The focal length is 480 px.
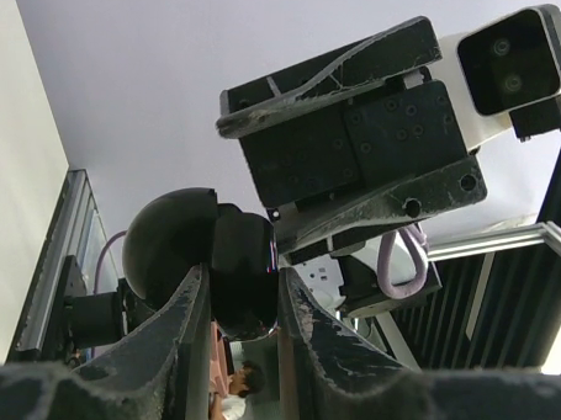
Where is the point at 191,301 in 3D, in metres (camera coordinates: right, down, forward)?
(-0.020, 0.020, 0.107)

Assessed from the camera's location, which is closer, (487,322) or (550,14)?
(550,14)

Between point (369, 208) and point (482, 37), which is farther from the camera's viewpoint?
point (482, 37)

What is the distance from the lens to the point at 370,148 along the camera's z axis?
0.759 feet

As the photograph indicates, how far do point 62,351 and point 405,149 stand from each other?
17.53 inches

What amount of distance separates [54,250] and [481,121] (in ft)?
1.677

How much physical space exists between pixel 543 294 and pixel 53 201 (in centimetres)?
293.2

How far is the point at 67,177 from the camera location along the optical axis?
2.360 feet

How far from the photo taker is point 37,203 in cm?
54.8

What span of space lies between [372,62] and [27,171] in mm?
460

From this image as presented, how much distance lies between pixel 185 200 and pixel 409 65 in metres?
0.126

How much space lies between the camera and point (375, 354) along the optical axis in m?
0.082

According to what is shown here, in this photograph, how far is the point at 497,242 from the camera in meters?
1.114

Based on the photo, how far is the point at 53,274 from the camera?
0.540 meters

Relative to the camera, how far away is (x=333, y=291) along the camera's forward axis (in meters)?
0.587

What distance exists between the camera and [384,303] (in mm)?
596

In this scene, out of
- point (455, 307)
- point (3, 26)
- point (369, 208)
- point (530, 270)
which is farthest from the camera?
point (455, 307)

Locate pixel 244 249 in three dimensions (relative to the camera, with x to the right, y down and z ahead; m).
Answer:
(-0.010, 0.011, 0.132)

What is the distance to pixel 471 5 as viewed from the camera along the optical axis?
0.771m

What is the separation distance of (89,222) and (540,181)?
925 mm

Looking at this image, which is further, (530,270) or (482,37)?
(530,270)

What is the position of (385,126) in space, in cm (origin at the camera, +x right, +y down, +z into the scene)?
(4.9, -4.0, 23.1)

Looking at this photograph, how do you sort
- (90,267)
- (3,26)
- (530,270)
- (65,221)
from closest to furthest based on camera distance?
(3,26), (65,221), (90,267), (530,270)
